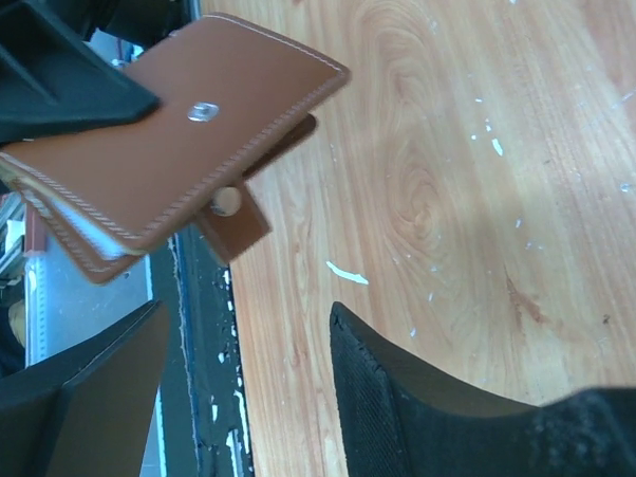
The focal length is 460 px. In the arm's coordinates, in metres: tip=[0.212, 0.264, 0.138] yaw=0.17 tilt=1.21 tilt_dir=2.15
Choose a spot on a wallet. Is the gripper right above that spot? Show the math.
Wallet: at (125, 182)
Going straight down, the gripper lands at: (427, 317)
Offset right in the picture ≈ -0.011 m
Offset up in the picture ≈ 0.037 m
Picture right, in the arm's axes = (cos(yaw), sin(yaw)) = (cos(0.17), sin(0.17)) = (0.986, 0.169)
Picture up, in the arm's axes = (-sin(yaw), cos(yaw)) = (-0.169, 0.986)
Move = offset right · picture right + offset up · picture up = -0.011 · (0.986, 0.169) + 0.037 · (-0.169, 0.986) = (-0.017, 0.035) m
Goal = tip + move = (0.212, 0.264) + (-0.017, 0.035) = (0.195, 0.299) m
Distance to move = √((-0.017)² + 0.035²) = 0.039 m
Lined up (within 0.02 m)? 0.039 ≥ 0.02, so no
